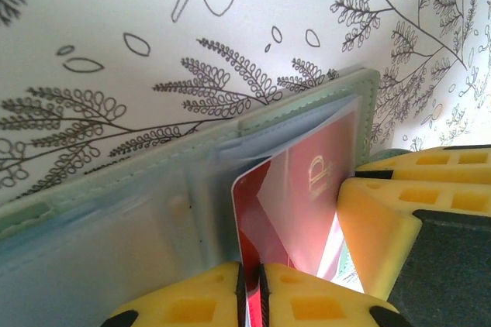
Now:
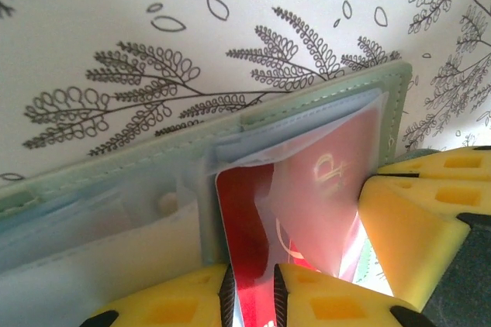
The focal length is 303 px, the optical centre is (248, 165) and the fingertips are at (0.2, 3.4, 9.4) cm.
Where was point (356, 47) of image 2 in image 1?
[291, 69]
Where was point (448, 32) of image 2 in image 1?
[381, 47]
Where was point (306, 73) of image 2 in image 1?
[242, 98]
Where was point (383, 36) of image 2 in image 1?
[318, 56]
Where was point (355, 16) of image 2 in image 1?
[286, 40]
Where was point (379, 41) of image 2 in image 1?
[314, 61]
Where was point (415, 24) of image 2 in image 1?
[348, 42]
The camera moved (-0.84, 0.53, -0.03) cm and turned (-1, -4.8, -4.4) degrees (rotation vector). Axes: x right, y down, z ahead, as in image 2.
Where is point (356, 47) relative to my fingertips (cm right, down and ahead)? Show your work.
Match in image 1: (291, 69)
Lens distortion: small
Without the rotation = (291, 69) rotated by (1, 4.8, 4.4) degrees = (325, 66)
Parallax in x = 325 - 356 = -31 px
Pixels from centre = 325 - 248 = 77 px
Depth = (focal length * move right - pixels from centre * move ahead) / parallax = (303 * (-0.84) - 77 * (-0.03)) / (-31) = (-254.52 - (-2.31)) / (-31) = -252.21 / (-31) = 8.1 cm
Right of the camera = (x - centre x) * depth / focal length = (356 - 248) * 8.1 / 303 = 2.9 cm
Down from the camera = (y - centre y) * depth / focal length = (47 - 165) * 8.1 / 303 = -3.2 cm
Offset = (right, down, depth) - fingertips = (2.9, -3.2, 8.1) - (0.2, 3.4, 9.4) = (2.7, -6.6, -1.3) cm
Between the fingers? no
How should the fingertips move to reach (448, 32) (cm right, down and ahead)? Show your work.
Match in image 1: (381, 47)
Lens distortion: small
Without the rotation = (381, 47) rotated by (1, 4.8, 4.4) degrees = (423, 48)
Parallax in x = 423 - 448 = -25 px
Pixels from centre = 423 - 248 = 175 px
Depth = (focal length * move right - pixels from centre * move ahead) / parallax = (303 * (-0.84) - 175 * (-0.03)) / (-25) = (-254.52 - (-5.25)) / (-25) = -249.27 / (-25) = 10.0 cm
Right of the camera = (x - centre x) * depth / focal length = (448 - 248) * 10.0 / 303 = 6.6 cm
Down from the camera = (y - centre y) * depth / focal length = (32 - 165) * 10.0 / 303 = -4.4 cm
Offset = (right, down, depth) - fingertips = (6.6, -4.4, 10.0) - (0.2, 3.4, 9.4) = (6.4, -7.8, 0.6) cm
Between the fingers? no
